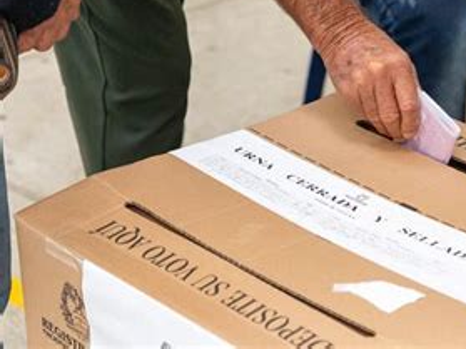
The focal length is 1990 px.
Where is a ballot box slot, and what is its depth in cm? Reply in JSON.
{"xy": [246, 269], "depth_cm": 157.7}
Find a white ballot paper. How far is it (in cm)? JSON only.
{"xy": [435, 132], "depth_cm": 174.5}
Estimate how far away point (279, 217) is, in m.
1.641
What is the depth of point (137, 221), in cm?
163.7
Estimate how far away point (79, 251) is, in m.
1.592
